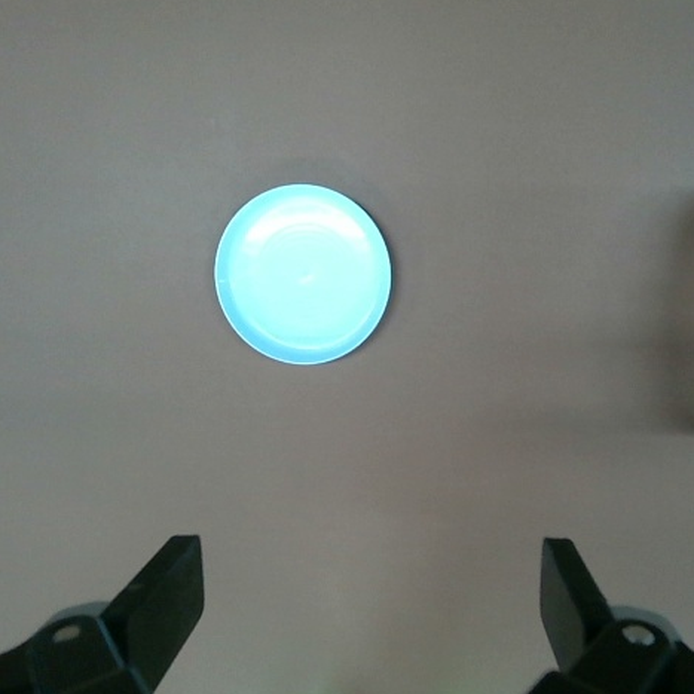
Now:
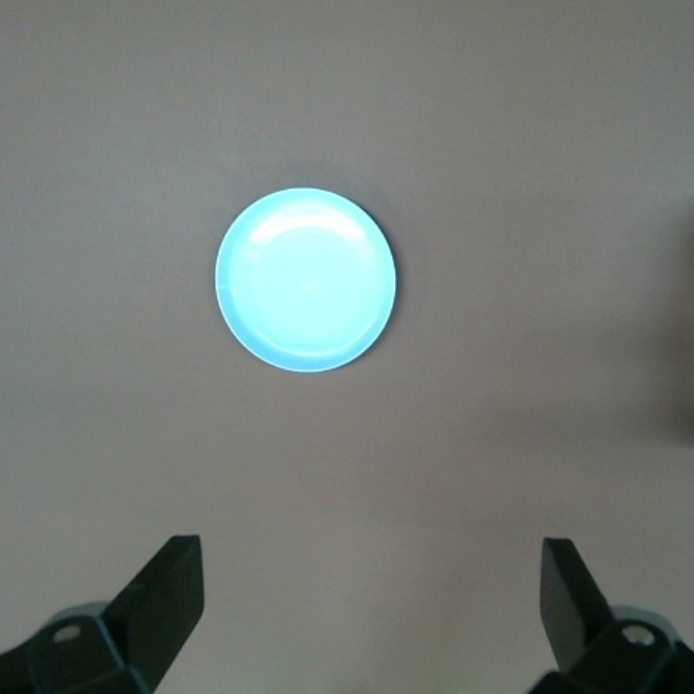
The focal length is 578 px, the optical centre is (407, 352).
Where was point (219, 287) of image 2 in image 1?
[218, 282]
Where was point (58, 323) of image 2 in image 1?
[62, 320]
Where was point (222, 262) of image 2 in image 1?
[221, 258]
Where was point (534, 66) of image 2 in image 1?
[523, 62]
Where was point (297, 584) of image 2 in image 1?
[299, 574]
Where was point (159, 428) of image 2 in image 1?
[162, 422]
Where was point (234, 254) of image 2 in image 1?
[232, 250]
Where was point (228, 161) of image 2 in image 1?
[225, 159]
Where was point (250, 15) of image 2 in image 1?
[245, 17]
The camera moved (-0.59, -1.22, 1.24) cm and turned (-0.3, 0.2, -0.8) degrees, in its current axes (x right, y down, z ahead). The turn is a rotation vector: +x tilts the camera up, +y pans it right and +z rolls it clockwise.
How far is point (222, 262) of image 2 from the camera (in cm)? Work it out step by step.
In image 1: (221, 258)
Lens distortion: small
With the camera's turn undone = (221, 258) rotated by (0.3, -0.2, 0.8) degrees = (220, 252)
Disparity in y = 252 - 262 = -10 px
Pixels from centre = 252 - 352 = -100 px
Depth = (focal length × move down - pixels from centre × move ahead) / disparity = (578 × (-1.22) - (-100) × 1.24) / (-10) = (-705.16 - (-124)) / (-10) = -581.16 / (-10) = 58.1 cm
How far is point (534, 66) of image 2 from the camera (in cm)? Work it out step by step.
In image 1: (523, 62)
Lens distortion: small
With the camera's turn undone = (523, 62) rotated by (0.3, -0.2, 0.8) degrees = (525, 60)
Disparity in x = 525 - 534 = -9 px, too small to triangulate
Estimated depth ≈ 55.3 cm
